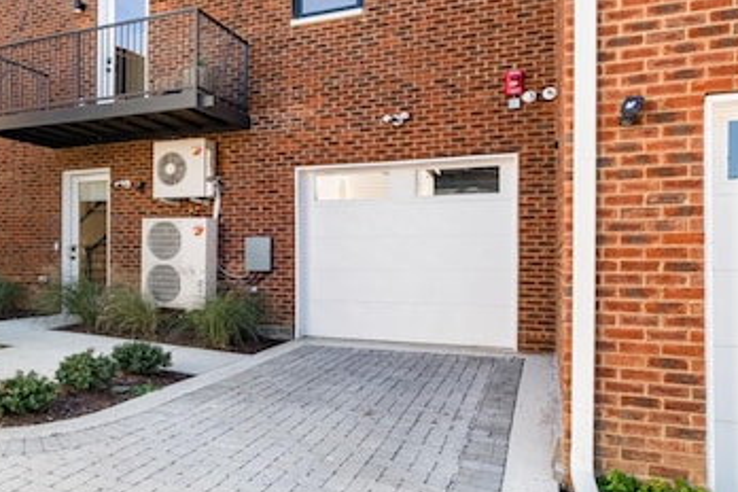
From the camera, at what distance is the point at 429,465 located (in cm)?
385

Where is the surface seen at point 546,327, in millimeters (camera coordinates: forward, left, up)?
(7595, -1990, -958)

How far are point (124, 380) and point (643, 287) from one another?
173 inches

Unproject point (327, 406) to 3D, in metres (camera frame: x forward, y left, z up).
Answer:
(5.02, 0.38, -1.33)

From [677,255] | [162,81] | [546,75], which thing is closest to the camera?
[677,255]

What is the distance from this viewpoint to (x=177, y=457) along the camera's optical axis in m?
3.66

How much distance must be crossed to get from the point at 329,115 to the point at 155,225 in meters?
2.99

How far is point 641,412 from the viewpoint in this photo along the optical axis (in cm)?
350

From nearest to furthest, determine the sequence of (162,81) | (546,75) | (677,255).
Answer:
1. (677,255)
2. (546,75)
3. (162,81)

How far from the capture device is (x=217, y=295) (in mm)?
8143

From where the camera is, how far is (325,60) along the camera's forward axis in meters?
8.17

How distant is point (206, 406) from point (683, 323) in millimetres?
3346

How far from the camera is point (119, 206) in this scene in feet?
29.8

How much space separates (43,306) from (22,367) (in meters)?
4.16

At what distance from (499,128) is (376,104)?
1.54 metres

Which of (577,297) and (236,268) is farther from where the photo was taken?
(236,268)

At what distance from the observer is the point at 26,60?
367 inches

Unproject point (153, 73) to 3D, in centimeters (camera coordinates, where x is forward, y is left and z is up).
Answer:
(885, 335, 268)

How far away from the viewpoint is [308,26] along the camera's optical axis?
8.23m

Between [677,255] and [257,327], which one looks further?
[257,327]

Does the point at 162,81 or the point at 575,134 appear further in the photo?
the point at 162,81

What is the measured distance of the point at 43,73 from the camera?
29.9ft

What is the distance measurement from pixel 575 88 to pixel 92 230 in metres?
8.39
